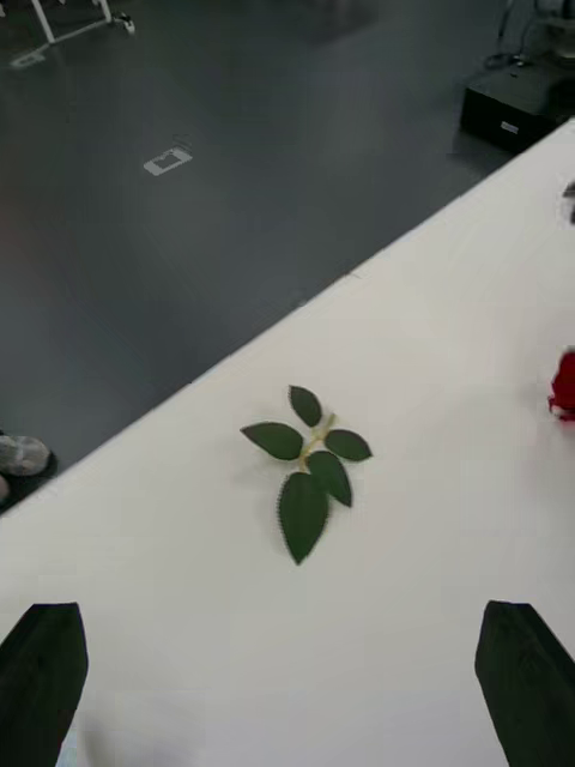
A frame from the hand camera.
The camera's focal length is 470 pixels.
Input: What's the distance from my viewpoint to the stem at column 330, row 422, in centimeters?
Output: Somewhere near 46.0 centimeters.
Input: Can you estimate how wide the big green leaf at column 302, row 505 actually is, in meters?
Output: My estimate is 0.041 meters.
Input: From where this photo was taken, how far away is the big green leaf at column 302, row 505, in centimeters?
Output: About 40.5 centimeters.
